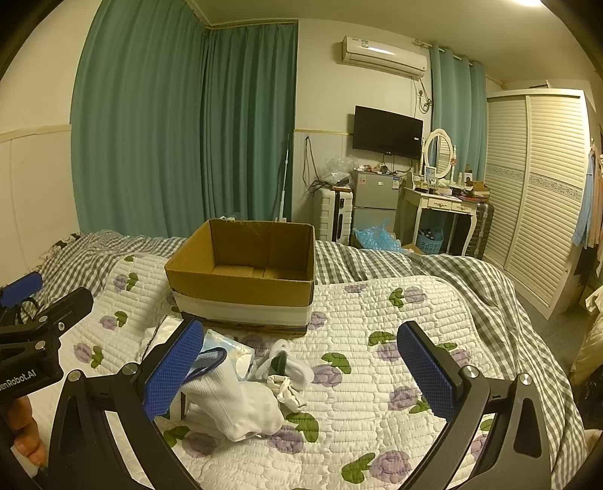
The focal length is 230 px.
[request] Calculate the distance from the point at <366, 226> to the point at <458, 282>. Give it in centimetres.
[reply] Approximately 153.0 centimetres
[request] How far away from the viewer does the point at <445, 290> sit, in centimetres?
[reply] Approximately 38.7 centimetres
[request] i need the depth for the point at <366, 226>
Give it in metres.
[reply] Approximately 1.880 metres
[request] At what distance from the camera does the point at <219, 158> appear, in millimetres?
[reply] Approximately 2016 millimetres
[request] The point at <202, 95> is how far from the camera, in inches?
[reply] Approximately 66.9 inches
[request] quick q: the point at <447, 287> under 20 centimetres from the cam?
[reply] No
